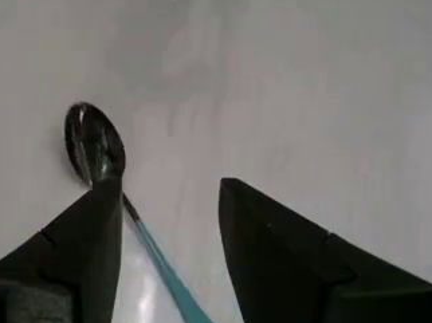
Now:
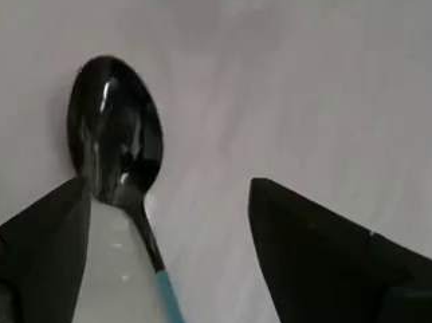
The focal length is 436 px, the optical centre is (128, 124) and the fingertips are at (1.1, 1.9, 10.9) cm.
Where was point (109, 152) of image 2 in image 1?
[90, 148]
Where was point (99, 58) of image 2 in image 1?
[78, 103]
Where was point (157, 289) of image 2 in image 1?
[139, 236]
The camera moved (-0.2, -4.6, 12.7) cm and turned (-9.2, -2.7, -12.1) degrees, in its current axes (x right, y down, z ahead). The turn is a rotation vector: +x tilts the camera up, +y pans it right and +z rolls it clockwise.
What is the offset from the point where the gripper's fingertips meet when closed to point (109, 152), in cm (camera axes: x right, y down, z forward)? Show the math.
Same point in image 1: (90, 148)
Lens distortion: small
Corrected for the turn = (90, 148) rotated by (9.2, 2.7, 12.1) degrees = (114, 72)
Shift in y = 72 - 152 = -80 px
Pixels from centre = 72 - 124 = -52 px
Depth = (focal length × move down - pixels from centre × move ahead) / shift = (436 × (-4.6) - (-52) × 12.7) / (-80) = (-2005.6 - (-660.4)) / (-80) = -1345.2 / (-80) = 16.8 cm
Right of the camera = (x - centre x) × depth / focal length = (109 - 128) × 16.8 / 436 = -0.7 cm
Down from the camera = (y - centre y) × depth / focal length = (152 - 124) × 16.8 / 436 = 1.1 cm
Offset = (right, down, depth) - fingertips = (-0.7, 1.1, 16.8) - (1.1, 1.9, 10.9) = (-1.8, -0.8, 5.9) cm
Between the fingers? no
